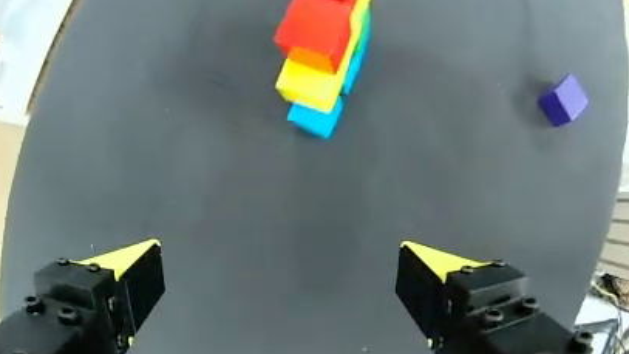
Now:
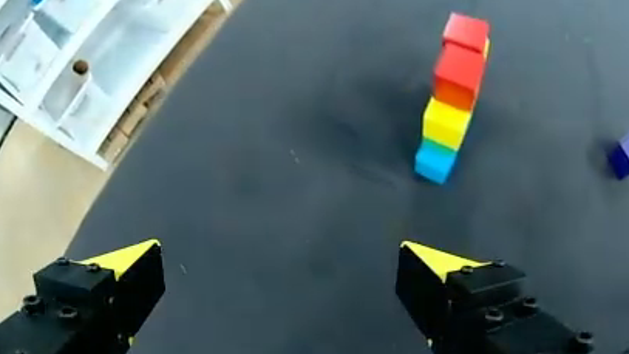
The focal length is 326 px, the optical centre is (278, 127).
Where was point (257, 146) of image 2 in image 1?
[133, 111]
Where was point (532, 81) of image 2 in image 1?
[442, 6]
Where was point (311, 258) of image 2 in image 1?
[200, 229]
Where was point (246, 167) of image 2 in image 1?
[126, 137]
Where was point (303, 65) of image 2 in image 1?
[172, 11]
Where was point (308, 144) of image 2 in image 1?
[181, 103]
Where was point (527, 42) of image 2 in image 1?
out of view
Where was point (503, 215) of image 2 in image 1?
[404, 171]
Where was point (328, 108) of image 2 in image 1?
[199, 59]
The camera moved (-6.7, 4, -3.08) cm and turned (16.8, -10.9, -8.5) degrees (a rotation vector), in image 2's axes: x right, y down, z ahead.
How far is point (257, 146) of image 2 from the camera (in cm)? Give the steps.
Same point in image 1: (133, 111)
Lens distortion: too large to triangulate
Estimated depth ≈ 35.7 cm
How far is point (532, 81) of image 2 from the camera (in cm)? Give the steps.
Same point in image 1: (442, 6)
Lens distortion: too large to triangulate
Estimated depth ≈ 27.1 cm
